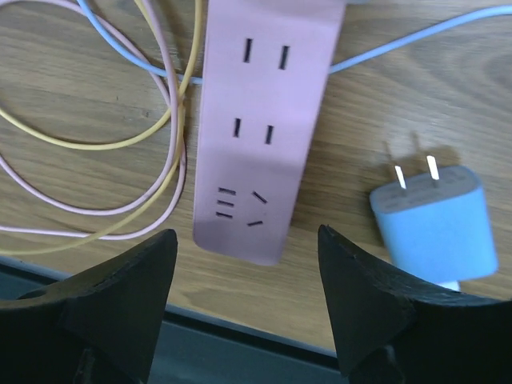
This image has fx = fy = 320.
For someone opposite the camera, to bring the plug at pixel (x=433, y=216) closer to the long pink power strip, should I say move it to your left or right?
A. left
B. right
B. right
If a curtain were drawn across the photo starting from the right edge, would the plug be hidden before the centre is?
A. yes
B. no
A. yes
